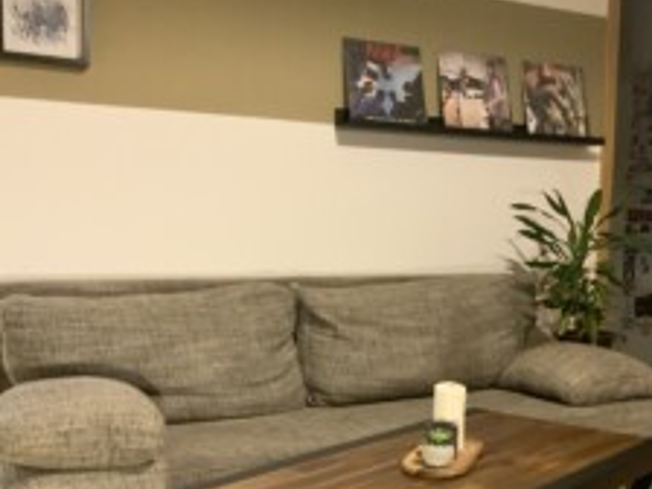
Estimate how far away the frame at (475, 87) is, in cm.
325.6
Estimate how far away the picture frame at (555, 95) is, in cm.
344.2
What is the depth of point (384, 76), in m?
3.061
